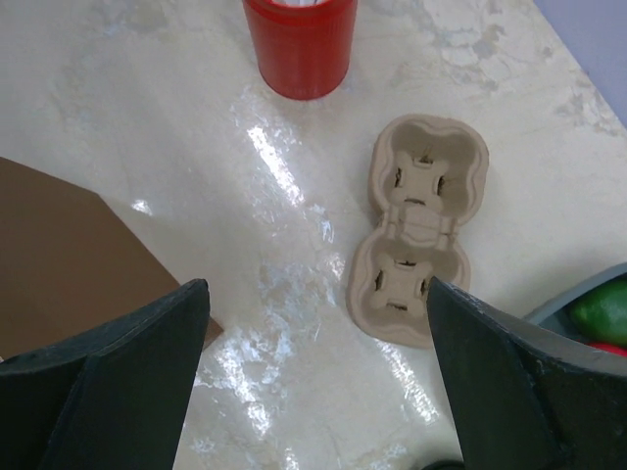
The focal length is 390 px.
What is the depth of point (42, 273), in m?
0.23
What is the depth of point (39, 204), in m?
0.29
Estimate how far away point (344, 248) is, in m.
0.42
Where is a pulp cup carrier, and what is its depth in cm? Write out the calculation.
Location: (419, 235)
Endpoints: (396, 344), (440, 117)
Size in pixels = sqrt((440 - 396)^2 + (344 - 117)^2) = 231 px
True size: about 21.5 cm
Distance = focal length * true size / size in pixels = 390 * 21.5 / 231 = 36.3 cm
